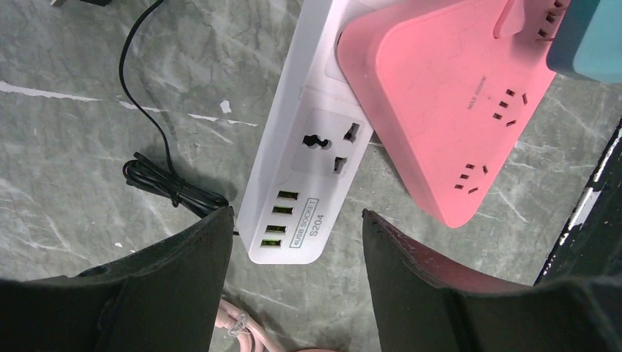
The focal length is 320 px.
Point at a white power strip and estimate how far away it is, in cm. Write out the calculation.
Pixel: (305, 169)
Endpoints: (268, 115), (367, 145)
Apparent size = √((367 - 268)² + (145 - 115)²) = 103 px
Real size ≈ 5.7 cm
Depth = focal length × real size / apparent size = 320 × 5.7 / 103 = 17.7 cm
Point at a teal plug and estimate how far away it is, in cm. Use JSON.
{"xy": [587, 37], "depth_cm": 11.7}
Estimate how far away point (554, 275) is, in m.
0.25
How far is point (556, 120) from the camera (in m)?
0.21
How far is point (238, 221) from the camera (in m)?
0.20
